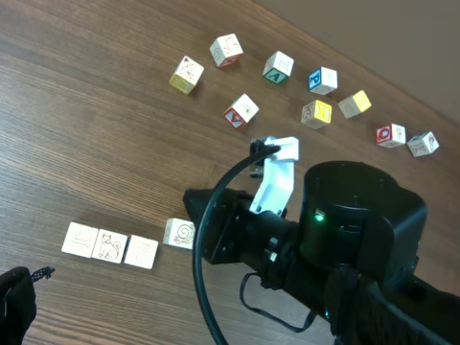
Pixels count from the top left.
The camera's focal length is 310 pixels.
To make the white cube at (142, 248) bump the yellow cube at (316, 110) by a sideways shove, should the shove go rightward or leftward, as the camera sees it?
rightward
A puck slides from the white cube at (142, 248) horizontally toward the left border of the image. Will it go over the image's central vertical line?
no
